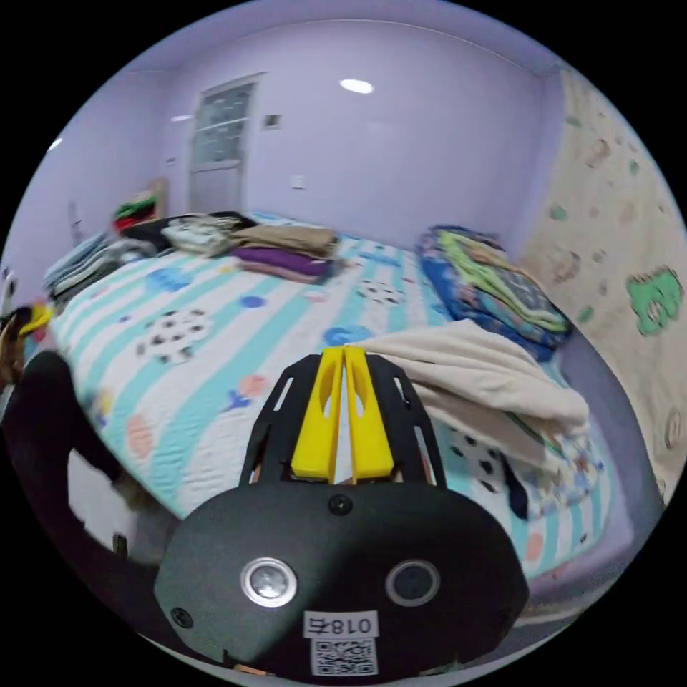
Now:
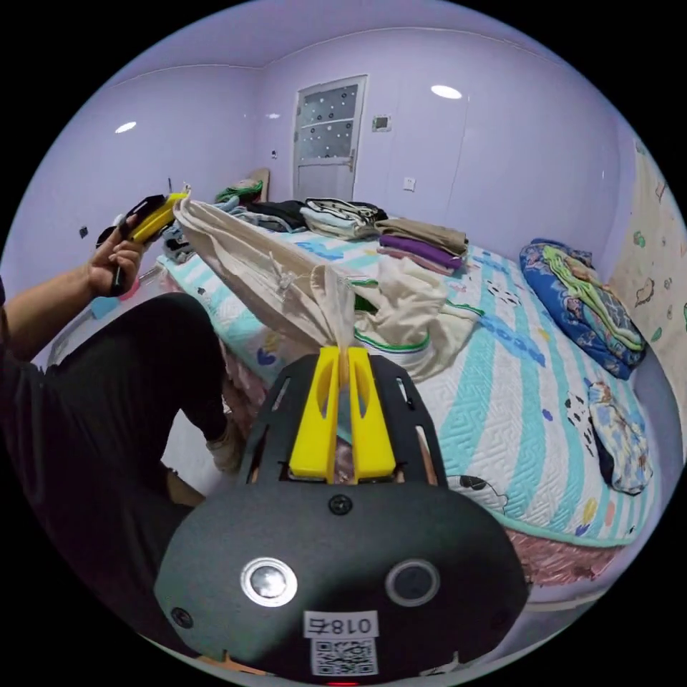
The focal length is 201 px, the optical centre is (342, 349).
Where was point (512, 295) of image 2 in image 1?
[395, 292]
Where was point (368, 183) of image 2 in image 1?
[258, 185]
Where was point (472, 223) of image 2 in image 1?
[365, 217]
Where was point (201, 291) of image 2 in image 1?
[68, 348]
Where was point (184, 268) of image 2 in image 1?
[61, 319]
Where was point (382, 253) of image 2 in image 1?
[239, 269]
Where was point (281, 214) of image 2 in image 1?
[149, 237]
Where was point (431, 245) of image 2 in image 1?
[289, 252]
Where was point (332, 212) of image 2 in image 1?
[192, 228]
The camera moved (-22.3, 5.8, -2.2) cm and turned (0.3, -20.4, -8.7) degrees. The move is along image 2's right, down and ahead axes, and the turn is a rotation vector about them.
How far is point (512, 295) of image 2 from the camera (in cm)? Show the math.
Match in image 1: (395, 292)
Lens distortion: too large to triangulate
Depth ≈ 62.0 cm
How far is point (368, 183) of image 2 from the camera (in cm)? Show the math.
Match in image 1: (258, 185)
Lens distortion: too large to triangulate
Depth ≈ 136.8 cm
